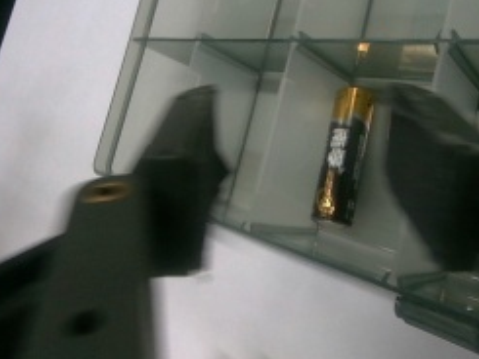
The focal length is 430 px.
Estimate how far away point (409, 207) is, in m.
0.085
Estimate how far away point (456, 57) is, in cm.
11.3
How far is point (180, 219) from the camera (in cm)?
7.3
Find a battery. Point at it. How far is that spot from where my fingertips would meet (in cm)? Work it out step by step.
Where the fingertips would meet: at (304, 153), depth ≈ 11.2 cm
Battery: at (333, 207), depth ≈ 15.1 cm
Ahead = object depth - fingertip depth = 15.1 - 11.2 = 3.9 cm
Right of the fingertips ≈ 1.3 cm
Down from the fingertips ≈ 2.2 cm
Straight-line distance = sqrt(ahead^2 + right^2 + down^2) = sqrt(3.9^2 + 1.3^2 + 2.2^2) = 4.7 cm
